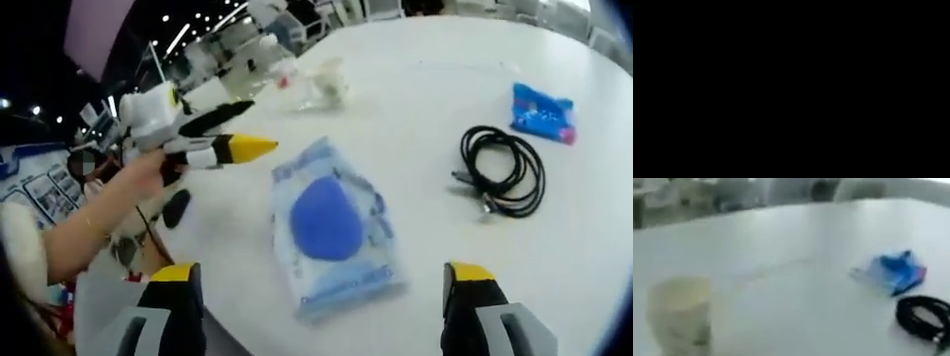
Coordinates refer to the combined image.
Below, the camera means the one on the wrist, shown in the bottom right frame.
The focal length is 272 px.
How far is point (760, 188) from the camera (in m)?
2.730
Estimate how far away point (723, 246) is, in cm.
64.4
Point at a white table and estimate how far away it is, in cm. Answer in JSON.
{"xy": [776, 247], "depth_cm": 61.9}
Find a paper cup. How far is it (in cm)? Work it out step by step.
Location: (684, 322)
Endpoints: (649, 325), (710, 325)
Span in the image = 710 - 649 = 61 px
Actual span: about 5.4 cm
Distance = focal length * actual span / span in the image = 272 * 5.4 / 61 = 24.1 cm
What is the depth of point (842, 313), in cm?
35.4
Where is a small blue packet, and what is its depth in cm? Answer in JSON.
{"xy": [891, 271], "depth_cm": 43.1}
